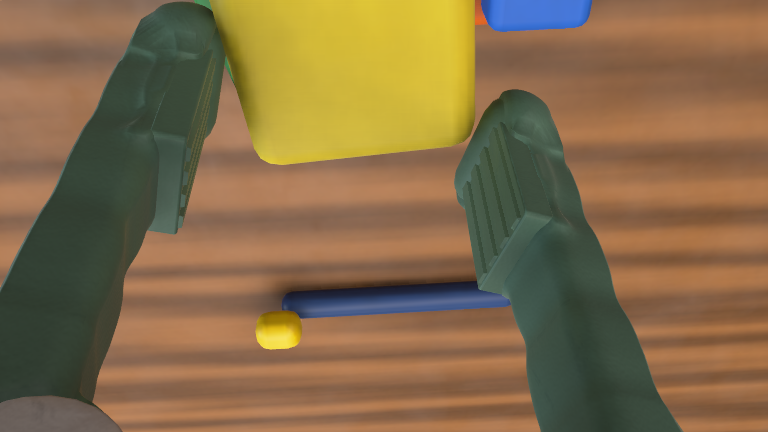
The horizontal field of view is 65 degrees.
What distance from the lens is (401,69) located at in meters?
0.119

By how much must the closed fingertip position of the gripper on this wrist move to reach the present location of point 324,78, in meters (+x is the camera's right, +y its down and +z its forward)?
(-0.004, -0.004, -0.014)

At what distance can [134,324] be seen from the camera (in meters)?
0.377

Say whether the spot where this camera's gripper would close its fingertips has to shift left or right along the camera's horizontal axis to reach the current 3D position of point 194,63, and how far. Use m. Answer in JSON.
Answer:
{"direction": "left", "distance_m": 0.027}

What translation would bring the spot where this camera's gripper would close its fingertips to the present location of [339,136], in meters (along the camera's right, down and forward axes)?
(-0.002, 0.006, -0.005)

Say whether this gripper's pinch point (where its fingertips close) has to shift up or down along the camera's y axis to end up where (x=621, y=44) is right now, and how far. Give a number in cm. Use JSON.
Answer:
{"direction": "up", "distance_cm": 5.3}

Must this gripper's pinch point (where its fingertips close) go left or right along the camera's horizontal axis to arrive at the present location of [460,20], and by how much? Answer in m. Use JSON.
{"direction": "right", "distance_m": 0.022}

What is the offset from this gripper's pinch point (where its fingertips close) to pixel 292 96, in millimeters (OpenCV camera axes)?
(-11, -1, -12)

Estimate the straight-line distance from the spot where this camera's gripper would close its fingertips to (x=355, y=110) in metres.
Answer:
0.010

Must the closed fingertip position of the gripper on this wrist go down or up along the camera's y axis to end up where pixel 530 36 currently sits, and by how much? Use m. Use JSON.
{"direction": "up", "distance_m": 0.056}

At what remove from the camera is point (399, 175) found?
1.019 ft

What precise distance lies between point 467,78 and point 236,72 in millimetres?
46

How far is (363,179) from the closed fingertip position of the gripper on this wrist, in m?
0.178

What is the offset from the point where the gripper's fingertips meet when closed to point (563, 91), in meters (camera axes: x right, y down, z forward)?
(0.091, -0.035, 0.149)

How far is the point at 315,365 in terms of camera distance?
16.29 inches

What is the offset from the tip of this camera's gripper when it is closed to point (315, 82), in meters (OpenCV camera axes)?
(-0.006, -0.004, -0.014)

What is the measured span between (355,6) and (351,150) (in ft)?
0.106

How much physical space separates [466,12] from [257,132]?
0.049 metres

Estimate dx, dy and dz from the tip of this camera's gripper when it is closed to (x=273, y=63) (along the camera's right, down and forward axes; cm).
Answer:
(-1.4, -0.6, -1.7)

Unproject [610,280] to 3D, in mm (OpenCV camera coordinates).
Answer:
(38, 11, 102)
